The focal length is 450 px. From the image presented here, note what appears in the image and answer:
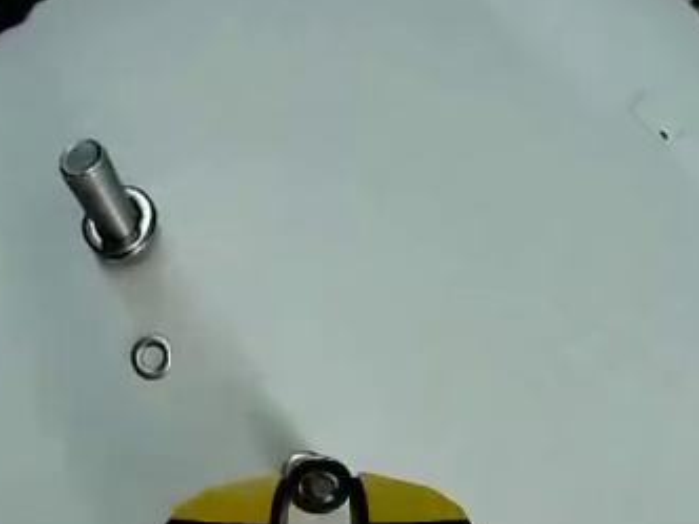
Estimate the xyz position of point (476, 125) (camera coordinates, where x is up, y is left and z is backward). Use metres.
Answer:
(0.087, -0.082, -0.266)

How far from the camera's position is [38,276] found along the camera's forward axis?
181mm

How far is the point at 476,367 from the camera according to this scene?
0.20 meters

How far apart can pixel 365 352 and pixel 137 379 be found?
0.10 meters

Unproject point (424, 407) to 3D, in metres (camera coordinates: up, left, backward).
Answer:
(-0.064, -0.034, -0.188)

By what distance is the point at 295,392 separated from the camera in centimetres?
18.2

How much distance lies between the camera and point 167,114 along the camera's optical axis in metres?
0.23

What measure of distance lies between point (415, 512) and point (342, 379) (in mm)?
107

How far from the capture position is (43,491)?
141 mm

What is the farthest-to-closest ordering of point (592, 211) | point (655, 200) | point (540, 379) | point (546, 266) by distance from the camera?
point (655, 200)
point (592, 211)
point (546, 266)
point (540, 379)

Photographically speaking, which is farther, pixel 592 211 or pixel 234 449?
pixel 592 211

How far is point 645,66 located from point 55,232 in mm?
541

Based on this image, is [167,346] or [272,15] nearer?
[167,346]

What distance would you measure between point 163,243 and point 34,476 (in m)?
0.13

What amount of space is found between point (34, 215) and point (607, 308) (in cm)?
32.4

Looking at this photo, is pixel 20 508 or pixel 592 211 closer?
pixel 20 508

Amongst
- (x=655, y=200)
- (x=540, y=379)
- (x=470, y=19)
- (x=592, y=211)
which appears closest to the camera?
(x=540, y=379)

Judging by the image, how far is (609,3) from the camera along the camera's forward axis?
0.42 meters

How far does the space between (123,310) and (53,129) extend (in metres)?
0.13

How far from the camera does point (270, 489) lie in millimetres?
94

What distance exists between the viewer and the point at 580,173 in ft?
0.88

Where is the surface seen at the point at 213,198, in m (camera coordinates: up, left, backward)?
(0.032, 0.067, -0.214)

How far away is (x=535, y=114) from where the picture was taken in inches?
11.15
